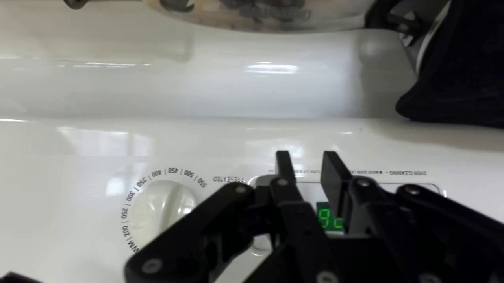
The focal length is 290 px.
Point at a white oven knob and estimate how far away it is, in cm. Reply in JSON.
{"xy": [165, 201], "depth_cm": 19.8}
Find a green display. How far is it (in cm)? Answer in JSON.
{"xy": [331, 223], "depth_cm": 21.8}
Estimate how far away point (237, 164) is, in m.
0.228
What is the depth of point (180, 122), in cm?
24.0
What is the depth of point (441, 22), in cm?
17.3
